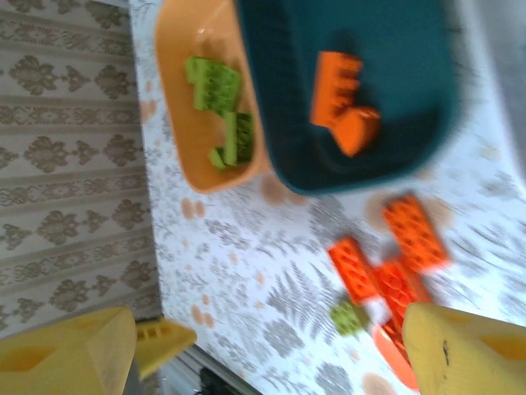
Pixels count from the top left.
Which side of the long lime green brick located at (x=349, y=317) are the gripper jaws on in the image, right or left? left
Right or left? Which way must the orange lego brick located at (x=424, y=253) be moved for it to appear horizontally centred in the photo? left
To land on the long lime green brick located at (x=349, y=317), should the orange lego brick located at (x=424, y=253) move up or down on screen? down
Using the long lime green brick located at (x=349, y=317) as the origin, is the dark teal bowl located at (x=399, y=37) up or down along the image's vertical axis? up
